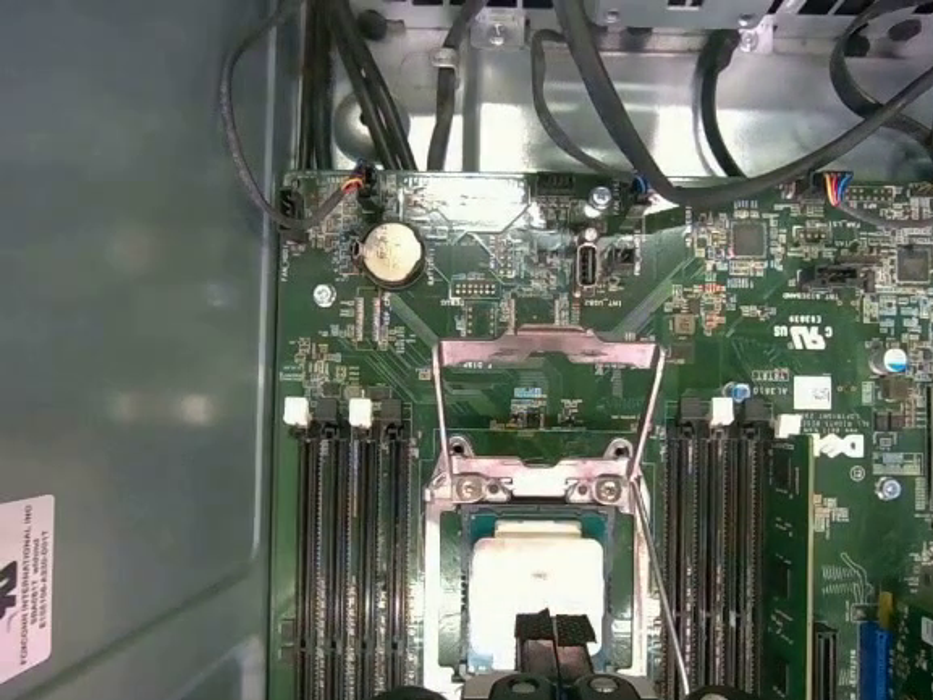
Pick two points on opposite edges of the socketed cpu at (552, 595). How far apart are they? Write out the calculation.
Physical span ≈ 4.6 cm
Opposite edges: (468, 595), (605, 595)
Span in pixels = 605 - 468 = 137 px
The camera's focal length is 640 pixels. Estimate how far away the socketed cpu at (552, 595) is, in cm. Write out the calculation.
Distance = focal length * physical span / span in pixels = 640 * 4.6 / 137 = 21.5 cm
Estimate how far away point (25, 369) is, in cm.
11.2
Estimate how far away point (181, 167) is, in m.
0.164
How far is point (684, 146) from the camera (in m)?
0.239
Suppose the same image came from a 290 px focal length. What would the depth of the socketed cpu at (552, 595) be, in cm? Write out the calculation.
Distance = focal length * physical span / span in pixels = 290 * 4.6 / 137 = 9.7 cm
